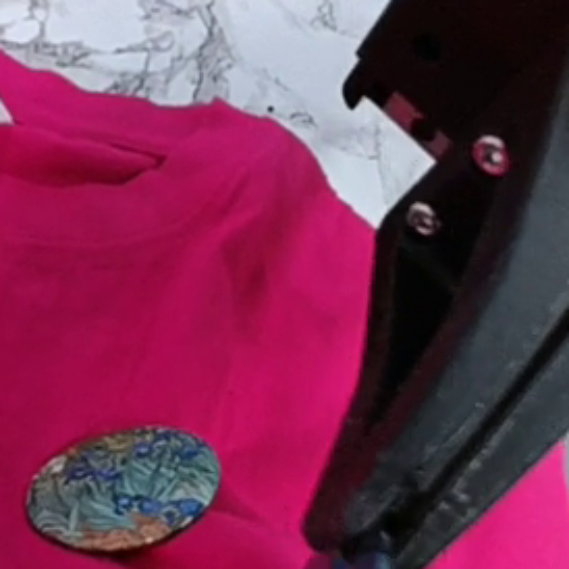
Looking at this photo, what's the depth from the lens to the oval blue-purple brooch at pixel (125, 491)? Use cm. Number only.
14.7
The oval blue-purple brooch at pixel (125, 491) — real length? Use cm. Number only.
4.3
